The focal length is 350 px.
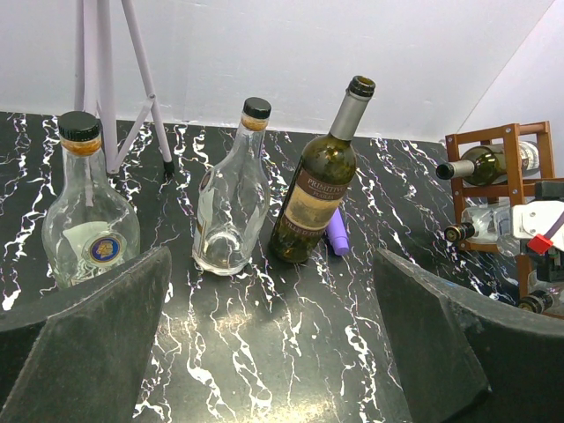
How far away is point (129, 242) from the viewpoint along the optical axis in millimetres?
340

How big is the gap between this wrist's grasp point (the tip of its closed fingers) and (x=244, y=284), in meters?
0.366

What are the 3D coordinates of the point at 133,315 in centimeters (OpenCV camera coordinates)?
(-4.5, 3.2, 11.0)

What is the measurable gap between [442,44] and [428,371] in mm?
900

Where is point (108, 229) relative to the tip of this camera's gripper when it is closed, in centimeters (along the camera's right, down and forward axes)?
(-15.3, -0.4, 16.9)

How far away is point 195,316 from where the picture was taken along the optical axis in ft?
1.468

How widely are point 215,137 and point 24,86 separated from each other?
355 mm

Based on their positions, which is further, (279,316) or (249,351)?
(279,316)

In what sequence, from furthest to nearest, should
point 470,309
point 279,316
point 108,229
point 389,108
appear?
point 389,108 → point 279,316 → point 108,229 → point 470,309

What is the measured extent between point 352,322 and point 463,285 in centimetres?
25.5

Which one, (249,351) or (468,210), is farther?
(468,210)

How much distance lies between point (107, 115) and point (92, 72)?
9.4 centimetres

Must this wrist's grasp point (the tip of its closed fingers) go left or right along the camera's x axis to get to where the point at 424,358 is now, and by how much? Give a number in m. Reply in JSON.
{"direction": "right", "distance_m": 0.045}

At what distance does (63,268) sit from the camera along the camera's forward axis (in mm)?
328

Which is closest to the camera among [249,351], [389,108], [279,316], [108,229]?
[108,229]

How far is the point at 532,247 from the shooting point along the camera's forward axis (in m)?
0.400

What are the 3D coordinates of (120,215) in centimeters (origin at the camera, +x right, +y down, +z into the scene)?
(-14.9, 0.1, 33.0)

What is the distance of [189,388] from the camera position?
38.6 centimetres

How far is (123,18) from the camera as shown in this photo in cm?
58.9

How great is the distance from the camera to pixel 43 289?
0.420 m

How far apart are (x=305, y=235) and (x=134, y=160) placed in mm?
350

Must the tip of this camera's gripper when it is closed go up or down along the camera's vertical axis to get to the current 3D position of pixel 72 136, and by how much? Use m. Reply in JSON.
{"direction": "up", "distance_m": 0.078}

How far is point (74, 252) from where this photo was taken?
0.313 metres

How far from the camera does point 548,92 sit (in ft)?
2.614

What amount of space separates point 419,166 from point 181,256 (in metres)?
0.663

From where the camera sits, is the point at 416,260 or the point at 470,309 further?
the point at 416,260

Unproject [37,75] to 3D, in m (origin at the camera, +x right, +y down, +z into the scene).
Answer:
(-0.425, -0.248, 0.607)
